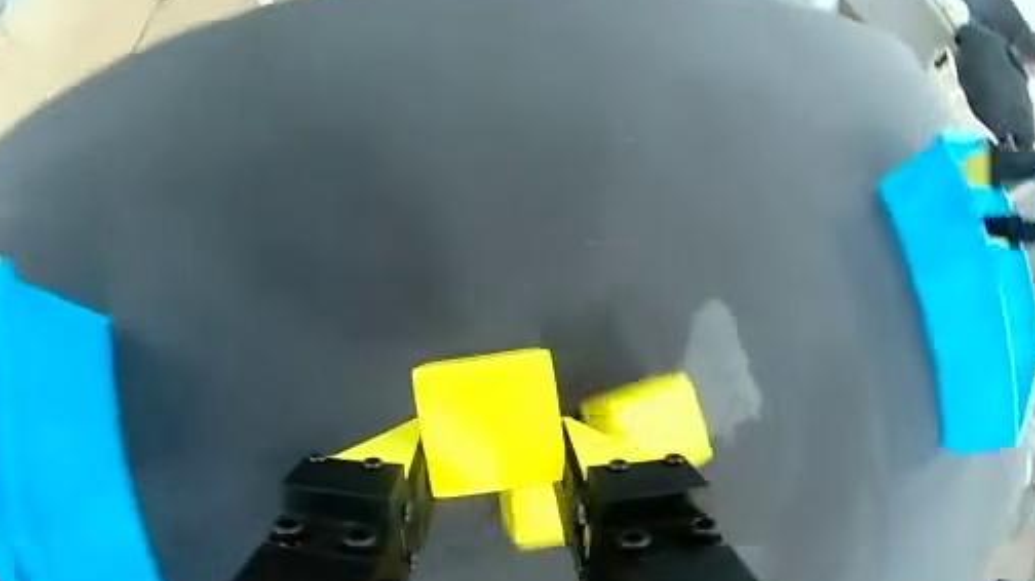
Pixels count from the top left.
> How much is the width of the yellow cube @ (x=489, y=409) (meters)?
It measures about 0.036 m.
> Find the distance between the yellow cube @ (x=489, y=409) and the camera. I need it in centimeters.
Close to 10.6 cm.
